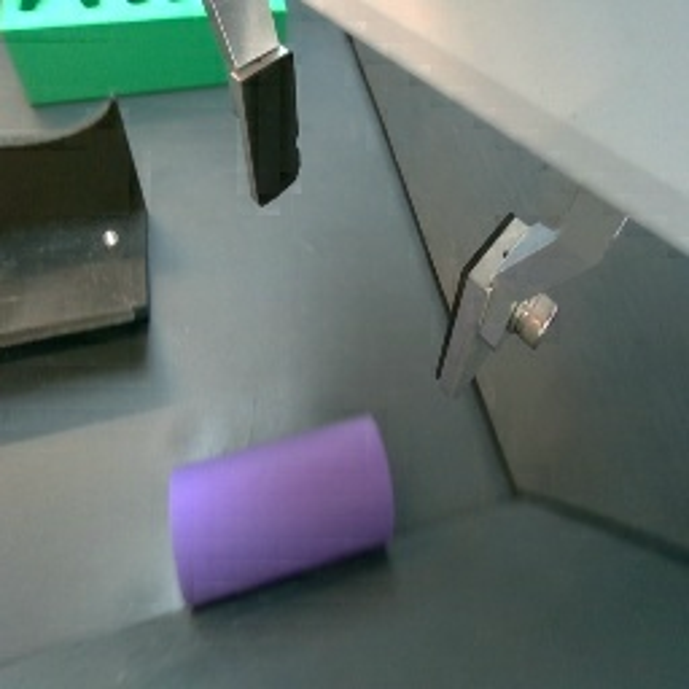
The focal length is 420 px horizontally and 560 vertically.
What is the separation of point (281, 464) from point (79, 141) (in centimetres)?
21.2

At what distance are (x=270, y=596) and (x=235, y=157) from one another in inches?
10.57

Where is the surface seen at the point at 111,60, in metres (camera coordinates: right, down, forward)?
(-0.194, -0.184, 0.359)

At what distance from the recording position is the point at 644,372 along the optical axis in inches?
8.25

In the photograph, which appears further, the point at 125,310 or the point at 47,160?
the point at 47,160

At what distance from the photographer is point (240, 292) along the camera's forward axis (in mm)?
298

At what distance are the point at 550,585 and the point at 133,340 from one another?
0.26 meters

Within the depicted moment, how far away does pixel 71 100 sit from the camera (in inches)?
14.52

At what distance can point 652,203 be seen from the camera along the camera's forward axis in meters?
0.06

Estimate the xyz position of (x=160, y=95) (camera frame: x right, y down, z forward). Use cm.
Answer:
(-16.3, -17.3, 38.5)

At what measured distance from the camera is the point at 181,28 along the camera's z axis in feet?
1.18

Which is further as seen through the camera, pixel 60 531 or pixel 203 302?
pixel 203 302

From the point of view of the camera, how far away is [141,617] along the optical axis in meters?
0.21

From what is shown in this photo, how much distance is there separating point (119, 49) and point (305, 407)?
0.29 m

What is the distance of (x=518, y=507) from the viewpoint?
0.23m

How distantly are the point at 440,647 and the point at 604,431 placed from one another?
0.407 ft

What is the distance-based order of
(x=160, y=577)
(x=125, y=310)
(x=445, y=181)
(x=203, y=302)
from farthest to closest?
1. (x=445, y=181)
2. (x=203, y=302)
3. (x=125, y=310)
4. (x=160, y=577)

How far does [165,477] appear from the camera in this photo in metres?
0.24

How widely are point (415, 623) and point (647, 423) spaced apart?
5.37 inches

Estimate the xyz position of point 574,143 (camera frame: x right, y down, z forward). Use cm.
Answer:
(3.8, -2.4, 6.7)

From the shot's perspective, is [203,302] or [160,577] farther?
[203,302]

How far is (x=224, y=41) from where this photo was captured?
4.99 inches

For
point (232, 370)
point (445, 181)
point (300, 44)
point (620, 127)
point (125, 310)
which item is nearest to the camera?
point (620, 127)
